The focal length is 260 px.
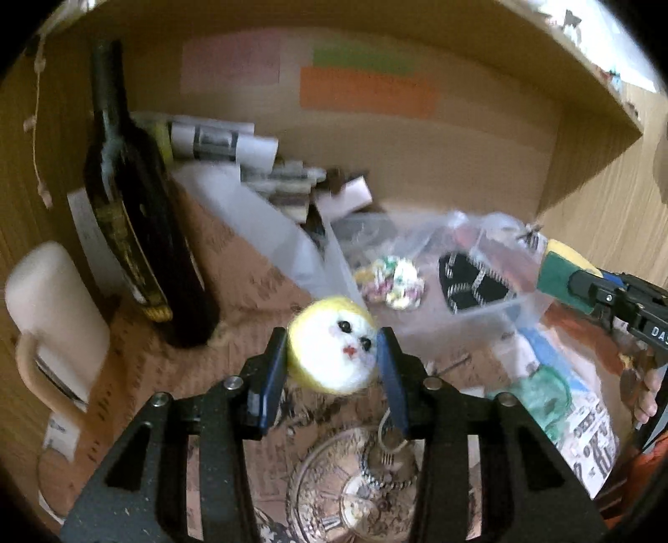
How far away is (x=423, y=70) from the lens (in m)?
0.277

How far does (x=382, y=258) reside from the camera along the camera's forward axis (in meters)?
0.316

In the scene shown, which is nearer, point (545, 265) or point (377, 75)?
point (545, 265)

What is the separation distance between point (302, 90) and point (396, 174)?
195mm

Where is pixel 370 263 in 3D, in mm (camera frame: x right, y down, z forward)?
(47, -8, 330)

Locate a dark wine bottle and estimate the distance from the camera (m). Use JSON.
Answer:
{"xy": [138, 217], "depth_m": 0.146}

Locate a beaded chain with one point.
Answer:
[388,460]

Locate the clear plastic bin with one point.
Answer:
[480, 322]

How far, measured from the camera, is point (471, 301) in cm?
25.6

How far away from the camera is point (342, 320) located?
4.20 inches

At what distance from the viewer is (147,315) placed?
18.8 centimetres

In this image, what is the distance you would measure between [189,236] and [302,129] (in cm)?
22.1

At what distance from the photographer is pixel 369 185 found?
387 millimetres

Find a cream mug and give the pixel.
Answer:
(50, 318)

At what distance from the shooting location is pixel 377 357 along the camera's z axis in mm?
106

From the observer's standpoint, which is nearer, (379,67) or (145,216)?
(145,216)

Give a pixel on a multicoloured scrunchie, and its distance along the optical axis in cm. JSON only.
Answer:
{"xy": [393, 282], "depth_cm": 27.6}

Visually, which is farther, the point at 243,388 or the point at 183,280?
the point at 183,280

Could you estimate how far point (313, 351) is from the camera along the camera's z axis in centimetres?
9.6

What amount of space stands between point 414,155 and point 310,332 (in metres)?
0.361

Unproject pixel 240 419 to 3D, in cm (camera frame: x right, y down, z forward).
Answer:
(-2.8, 4.5, 6.4)

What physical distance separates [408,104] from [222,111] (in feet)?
0.888
